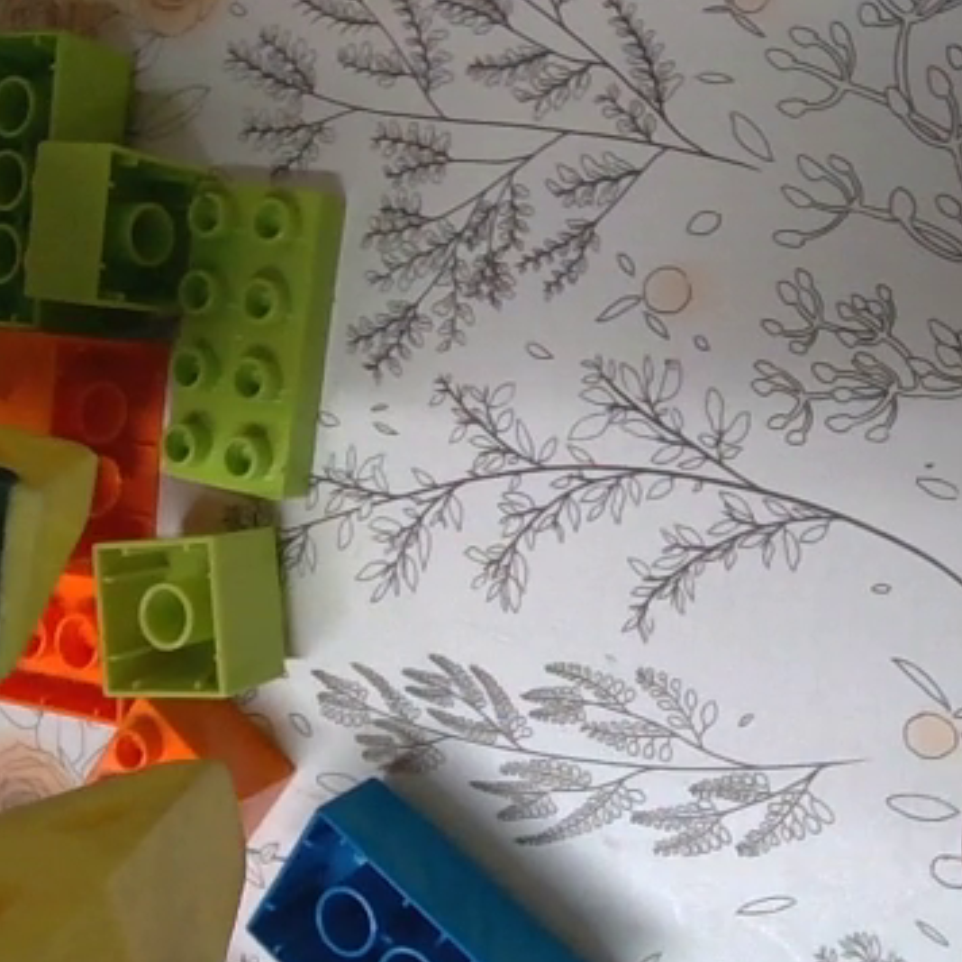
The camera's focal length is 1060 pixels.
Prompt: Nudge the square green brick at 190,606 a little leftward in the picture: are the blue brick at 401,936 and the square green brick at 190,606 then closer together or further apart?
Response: further apart

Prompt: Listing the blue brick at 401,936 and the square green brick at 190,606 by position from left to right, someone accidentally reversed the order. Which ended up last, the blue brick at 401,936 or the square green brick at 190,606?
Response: the square green brick

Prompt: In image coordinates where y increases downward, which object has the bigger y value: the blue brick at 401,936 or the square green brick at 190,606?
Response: the blue brick

